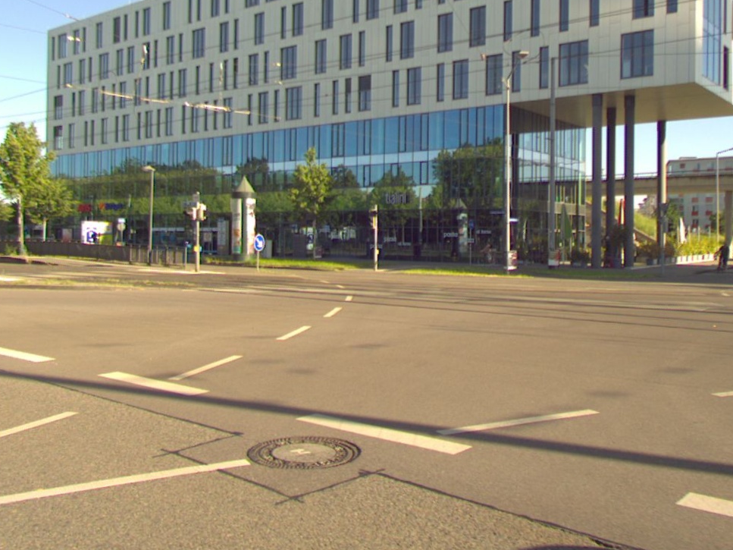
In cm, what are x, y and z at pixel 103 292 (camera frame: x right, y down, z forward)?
(-680, 42, 1966)

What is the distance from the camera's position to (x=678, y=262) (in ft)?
172

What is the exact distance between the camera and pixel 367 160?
192ft

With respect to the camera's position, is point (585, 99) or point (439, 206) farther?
point (439, 206)

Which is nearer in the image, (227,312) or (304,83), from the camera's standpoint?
(227,312)

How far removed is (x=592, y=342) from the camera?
10517 millimetres

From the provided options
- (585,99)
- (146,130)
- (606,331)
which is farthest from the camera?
(146,130)

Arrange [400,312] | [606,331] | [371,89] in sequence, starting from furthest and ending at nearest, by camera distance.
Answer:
1. [371,89]
2. [400,312]
3. [606,331]

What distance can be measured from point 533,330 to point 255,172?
186 feet

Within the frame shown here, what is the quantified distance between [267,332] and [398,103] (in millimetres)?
46551

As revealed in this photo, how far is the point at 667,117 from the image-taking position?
180 ft

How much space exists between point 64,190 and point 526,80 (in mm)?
39846

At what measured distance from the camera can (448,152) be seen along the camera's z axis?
53686 millimetres

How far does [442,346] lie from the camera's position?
10199 millimetres

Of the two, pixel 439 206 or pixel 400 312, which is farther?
pixel 439 206

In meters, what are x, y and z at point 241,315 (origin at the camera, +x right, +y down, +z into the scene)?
(-2.29, 0.72, 13.93)

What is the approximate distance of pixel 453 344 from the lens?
34.0 ft

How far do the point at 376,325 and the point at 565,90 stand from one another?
39381 mm

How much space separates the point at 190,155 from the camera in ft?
236

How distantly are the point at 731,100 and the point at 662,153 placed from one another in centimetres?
803

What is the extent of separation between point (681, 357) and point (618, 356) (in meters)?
0.81

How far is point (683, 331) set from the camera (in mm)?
11667

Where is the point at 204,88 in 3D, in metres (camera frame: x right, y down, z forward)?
(-15.32, -17.11, 70.45)
